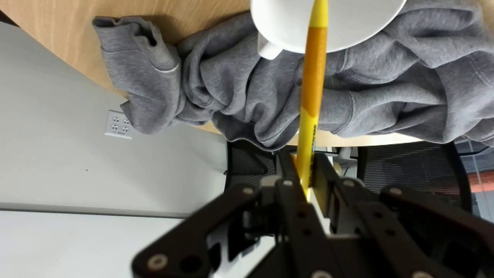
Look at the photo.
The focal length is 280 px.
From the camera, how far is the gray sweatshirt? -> 34.1 cm
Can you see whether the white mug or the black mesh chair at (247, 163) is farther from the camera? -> the black mesh chair
